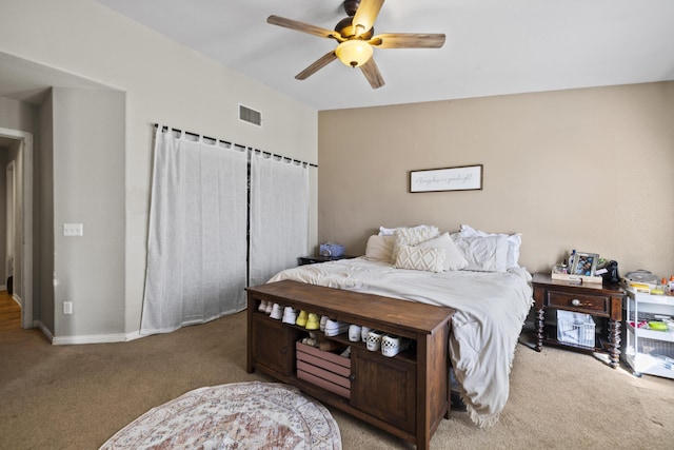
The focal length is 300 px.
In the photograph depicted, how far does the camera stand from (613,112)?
2990mm

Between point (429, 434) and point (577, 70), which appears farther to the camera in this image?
point (577, 70)

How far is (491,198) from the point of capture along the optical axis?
3516mm

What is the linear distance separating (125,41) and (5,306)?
3663 mm

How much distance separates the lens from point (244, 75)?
12.0 feet

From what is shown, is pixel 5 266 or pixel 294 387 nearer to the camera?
pixel 294 387

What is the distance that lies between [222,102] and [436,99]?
258 cm

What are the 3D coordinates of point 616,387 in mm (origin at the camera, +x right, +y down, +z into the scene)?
(1960, 1137, 2127)

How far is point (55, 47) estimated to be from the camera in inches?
92.3

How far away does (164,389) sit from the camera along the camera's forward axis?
2.04 metres

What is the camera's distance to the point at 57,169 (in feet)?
8.71

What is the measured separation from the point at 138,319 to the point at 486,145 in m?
4.11

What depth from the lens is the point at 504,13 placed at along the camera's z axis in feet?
7.36

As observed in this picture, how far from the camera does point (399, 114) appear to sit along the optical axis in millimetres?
4074

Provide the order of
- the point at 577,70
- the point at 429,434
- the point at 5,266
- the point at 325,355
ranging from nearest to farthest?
the point at 429,434
the point at 325,355
the point at 577,70
the point at 5,266

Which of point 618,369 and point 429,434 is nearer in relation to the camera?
point 429,434

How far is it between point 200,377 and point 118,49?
2.85 meters

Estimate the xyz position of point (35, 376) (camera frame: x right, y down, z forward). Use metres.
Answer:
(-2.16, 1.09, 2.18)

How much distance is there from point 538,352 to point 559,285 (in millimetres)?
628

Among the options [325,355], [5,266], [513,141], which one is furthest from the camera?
[5,266]

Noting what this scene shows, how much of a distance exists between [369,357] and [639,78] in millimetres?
3583

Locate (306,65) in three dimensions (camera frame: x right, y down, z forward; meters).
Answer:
(-0.33, -1.73, 3.29)

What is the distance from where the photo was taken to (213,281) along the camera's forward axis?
336 centimetres
